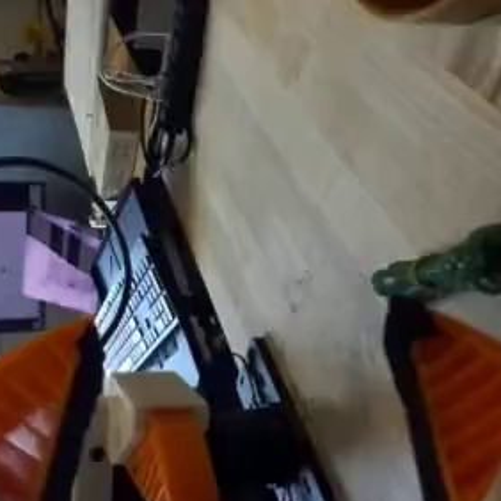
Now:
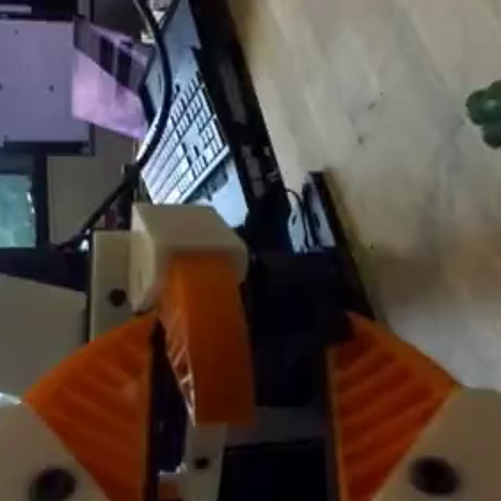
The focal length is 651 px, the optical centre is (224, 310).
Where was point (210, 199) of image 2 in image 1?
[162, 366]
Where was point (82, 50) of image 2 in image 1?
[34, 235]
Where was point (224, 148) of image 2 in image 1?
[174, 319]
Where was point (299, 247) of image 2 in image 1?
[248, 405]
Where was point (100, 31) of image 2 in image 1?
[50, 217]
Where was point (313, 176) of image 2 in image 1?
[256, 341]
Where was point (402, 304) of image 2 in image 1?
[343, 447]
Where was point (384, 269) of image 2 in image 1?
[324, 418]
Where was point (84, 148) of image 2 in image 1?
[34, 323]
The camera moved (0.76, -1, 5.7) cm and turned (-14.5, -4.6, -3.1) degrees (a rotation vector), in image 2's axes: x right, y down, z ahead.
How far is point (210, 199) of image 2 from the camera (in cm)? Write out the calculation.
Same point in image 1: (162, 366)
Lens distortion: small
Without the rotation = (162, 366) rotated by (14.5, 4.6, 3.1) degrees = (216, 198)
Disparity in x = 216 - 210 = 6 px, too small to triangulate
Estimated depth ≈ 84.3 cm
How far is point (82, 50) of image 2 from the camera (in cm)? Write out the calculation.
Same point in image 1: (34, 235)
Lens distortion: small
Without the rotation = (34, 235) rotated by (14.5, 4.6, 3.1) degrees = (88, 53)
Disparity in x = 88 - 82 = 6 px, too small to triangulate
Estimated depth ≈ 196.0 cm
